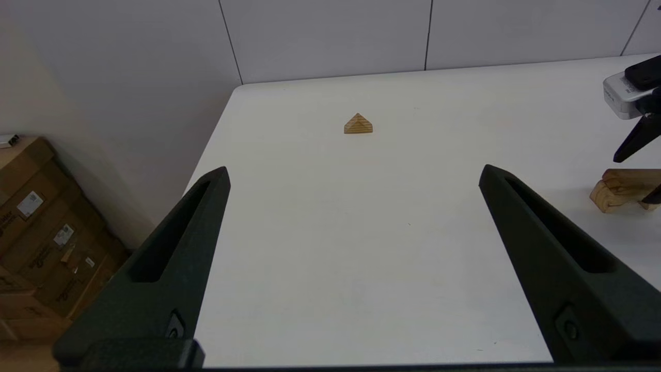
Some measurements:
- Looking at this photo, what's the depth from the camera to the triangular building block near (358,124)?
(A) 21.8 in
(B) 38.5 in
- (A)
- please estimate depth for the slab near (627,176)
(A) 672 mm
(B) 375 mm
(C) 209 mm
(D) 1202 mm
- (B)
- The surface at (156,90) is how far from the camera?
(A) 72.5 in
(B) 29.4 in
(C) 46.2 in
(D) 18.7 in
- (B)
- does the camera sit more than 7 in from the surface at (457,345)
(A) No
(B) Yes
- (B)
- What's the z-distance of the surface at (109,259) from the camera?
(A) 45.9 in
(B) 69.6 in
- (A)
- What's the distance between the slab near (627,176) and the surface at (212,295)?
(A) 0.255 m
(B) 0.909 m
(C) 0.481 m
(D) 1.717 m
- (C)
